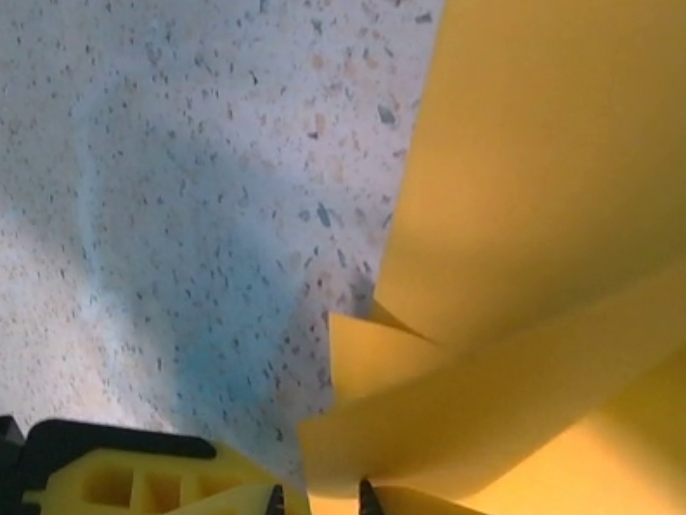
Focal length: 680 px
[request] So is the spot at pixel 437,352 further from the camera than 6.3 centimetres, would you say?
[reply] yes
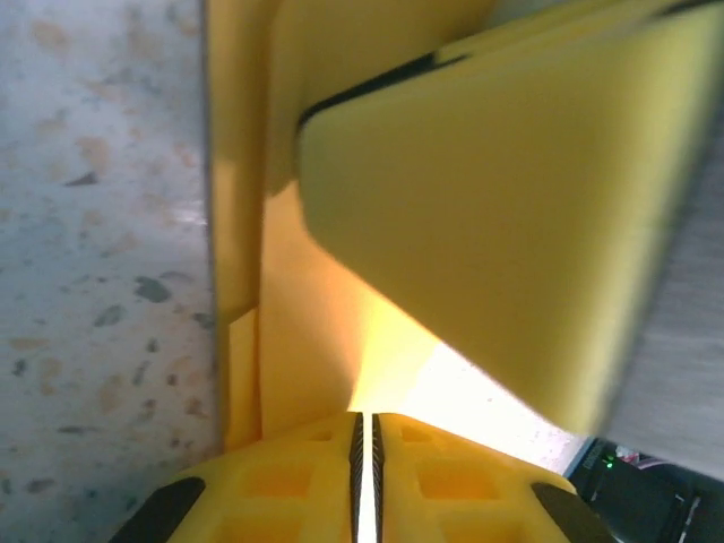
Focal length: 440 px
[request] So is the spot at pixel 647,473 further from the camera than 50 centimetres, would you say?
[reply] no
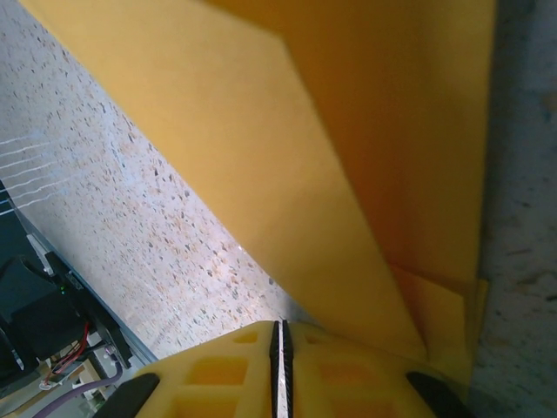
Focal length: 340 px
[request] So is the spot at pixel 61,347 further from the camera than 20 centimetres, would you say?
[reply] yes
